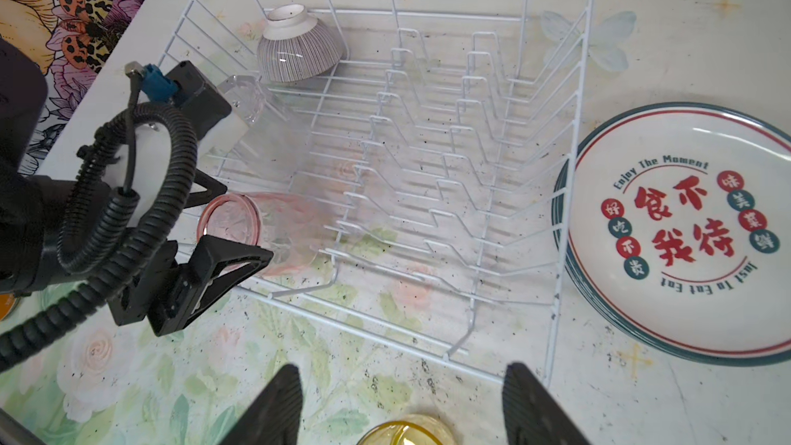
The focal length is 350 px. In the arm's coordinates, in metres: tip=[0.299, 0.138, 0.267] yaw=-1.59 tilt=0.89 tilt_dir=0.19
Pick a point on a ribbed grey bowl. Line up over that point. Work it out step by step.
Ribbed grey bowl: at (295, 58)
Where the gripper would land: (466, 350)
Gap right in the image ≈ -0.176 m
Gap up in the image ≈ 0.301 m
Image right, in the arm's axes = (cos(yaw), sin(yaw)) = (cos(-1.59), sin(-1.59)) = (-0.019, -1.000)
Image up, in the arm's axes = (-sin(yaw), cos(yaw)) = (1.000, -0.019)
Move = gap right * image right + gap up * image up = -0.176 * (-0.019, -1.000) + 0.301 * (1.000, -0.019) = (0.304, 0.170) m
Target = tip + move = (0.299, 0.138) + (0.304, 0.170) = (0.603, 0.308) m
Distance to move = sqrt(0.304^2 + 0.170^2) = 0.348 m
Lined up before the move (within 0.02 m)? 0.348 >= 0.02, so no
